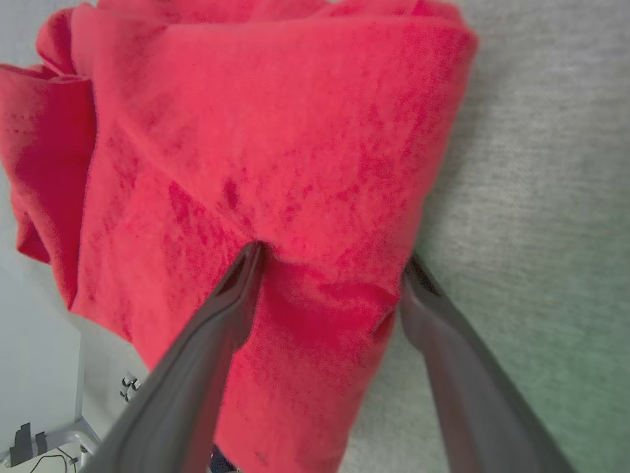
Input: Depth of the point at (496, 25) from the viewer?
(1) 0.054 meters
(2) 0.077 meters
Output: (2) 0.077 meters
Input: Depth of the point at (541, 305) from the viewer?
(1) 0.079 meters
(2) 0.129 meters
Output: (1) 0.079 meters
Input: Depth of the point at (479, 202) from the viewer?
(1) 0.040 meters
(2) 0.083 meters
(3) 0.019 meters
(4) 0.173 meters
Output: (2) 0.083 meters
